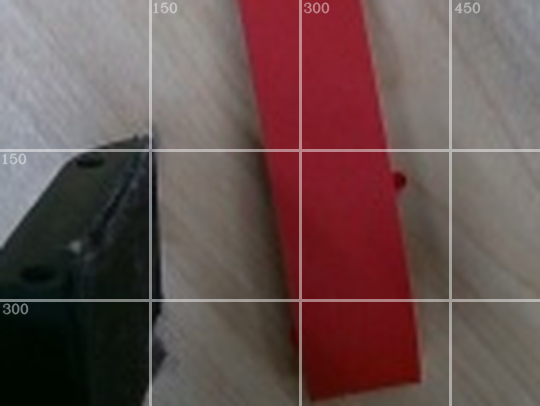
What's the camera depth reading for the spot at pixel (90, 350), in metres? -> 0.074 m.
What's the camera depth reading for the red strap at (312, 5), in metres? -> 0.115 m.
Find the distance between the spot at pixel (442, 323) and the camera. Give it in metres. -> 0.130 m.
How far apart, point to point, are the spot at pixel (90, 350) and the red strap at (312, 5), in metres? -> 0.061 m.
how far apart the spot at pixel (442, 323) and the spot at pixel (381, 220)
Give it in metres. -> 0.022 m.
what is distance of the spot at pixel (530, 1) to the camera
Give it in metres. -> 0.121 m.
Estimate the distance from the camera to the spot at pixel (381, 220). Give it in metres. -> 0.120 m.
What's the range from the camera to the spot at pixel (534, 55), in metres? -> 0.122 m.
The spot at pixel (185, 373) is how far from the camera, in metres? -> 0.133 m.
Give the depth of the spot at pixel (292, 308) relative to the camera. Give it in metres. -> 0.123 m.
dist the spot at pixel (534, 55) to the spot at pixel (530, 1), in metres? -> 0.008 m.
